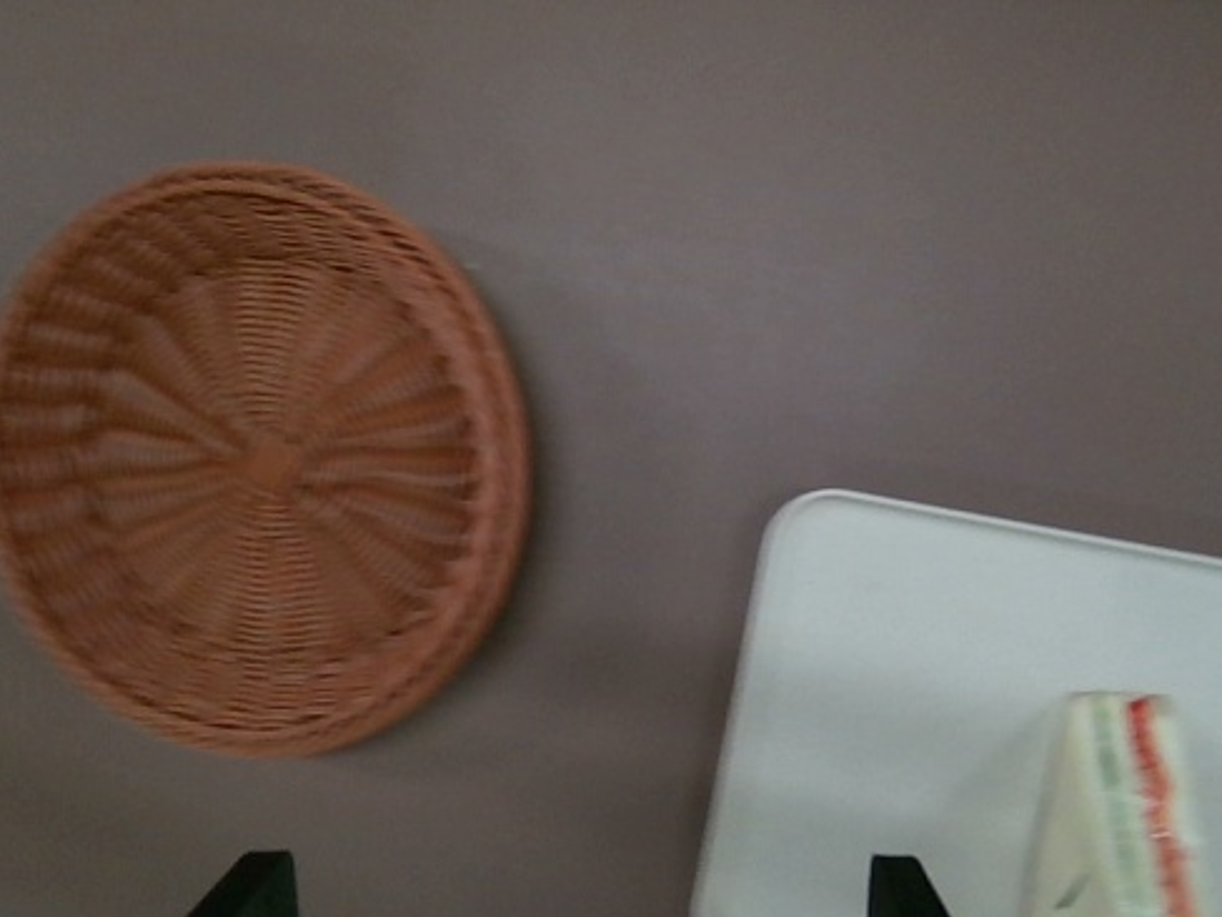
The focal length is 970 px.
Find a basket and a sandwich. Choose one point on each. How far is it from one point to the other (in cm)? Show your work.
Basket: at (251, 459), depth ≈ 51.8 cm
Sandwich: at (1125, 843), depth ≈ 47.3 cm
Gap in the image plane ≈ 48.6 cm
Depth gap = 51.8 − 47.3 = 4.5 cm
Distance = √(gap in the image plane² + depth gap²) = √(48.6² + 4.5²) = 48.8 cm
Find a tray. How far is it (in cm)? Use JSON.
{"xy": [907, 695], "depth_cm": 51.0}
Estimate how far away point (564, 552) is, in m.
0.520
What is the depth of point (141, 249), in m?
0.490
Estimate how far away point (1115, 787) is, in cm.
49.0
